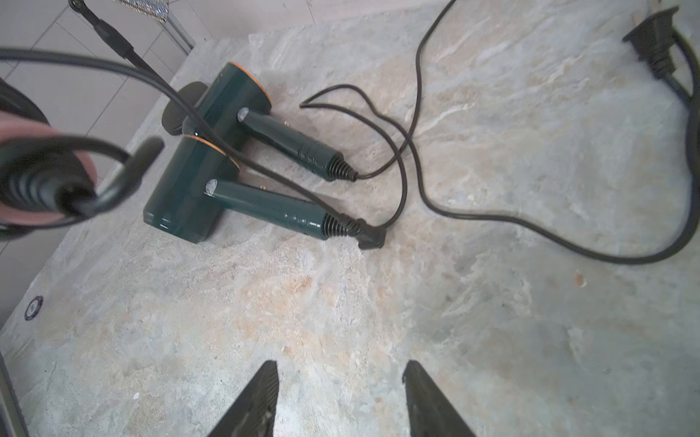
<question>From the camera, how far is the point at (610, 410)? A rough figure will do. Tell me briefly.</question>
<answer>The camera is 6 in from the point at (610, 410).</answer>
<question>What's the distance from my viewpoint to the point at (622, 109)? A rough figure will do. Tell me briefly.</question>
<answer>8 in from the camera.</answer>
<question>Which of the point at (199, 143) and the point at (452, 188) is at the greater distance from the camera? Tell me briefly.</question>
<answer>the point at (199, 143)</answer>
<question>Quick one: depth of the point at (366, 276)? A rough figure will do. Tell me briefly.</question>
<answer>Depth: 9 in.</answer>
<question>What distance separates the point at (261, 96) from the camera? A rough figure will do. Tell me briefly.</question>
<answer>Approximately 14 in.</answer>
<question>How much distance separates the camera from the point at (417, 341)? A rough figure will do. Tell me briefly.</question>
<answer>It's 8 in away.</answer>
